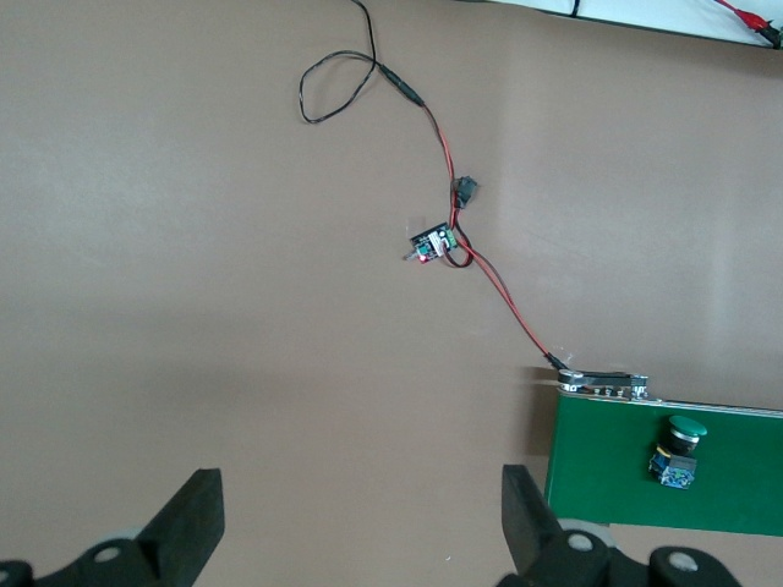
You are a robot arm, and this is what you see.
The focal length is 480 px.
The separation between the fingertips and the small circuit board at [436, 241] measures 447 millimeters.
